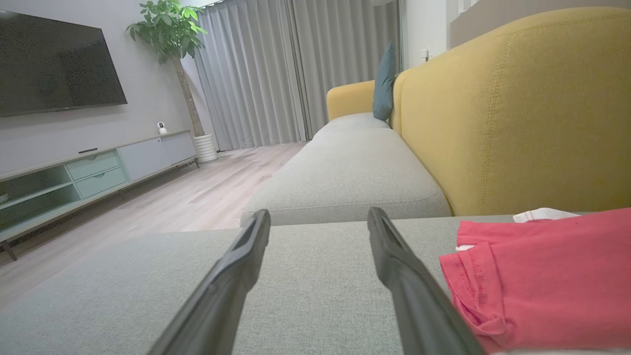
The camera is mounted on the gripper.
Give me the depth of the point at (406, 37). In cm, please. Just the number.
282.1

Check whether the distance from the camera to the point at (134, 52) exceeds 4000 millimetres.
nope

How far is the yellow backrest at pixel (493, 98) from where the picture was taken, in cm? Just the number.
42.8

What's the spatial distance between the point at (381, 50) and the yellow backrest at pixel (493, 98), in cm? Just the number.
336.2

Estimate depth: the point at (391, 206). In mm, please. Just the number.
580

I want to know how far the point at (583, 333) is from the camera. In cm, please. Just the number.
14.6

